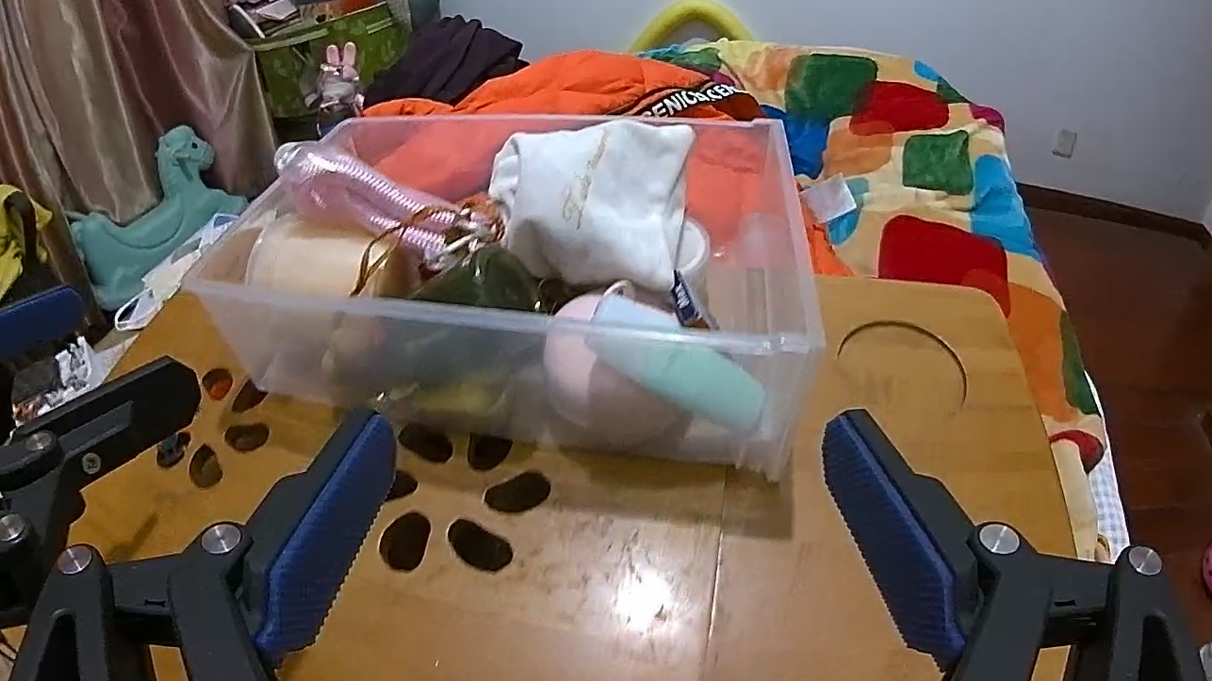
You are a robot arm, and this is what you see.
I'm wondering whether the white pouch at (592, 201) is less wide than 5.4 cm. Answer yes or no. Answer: No
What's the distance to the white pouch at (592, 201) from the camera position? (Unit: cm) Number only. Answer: 23.9
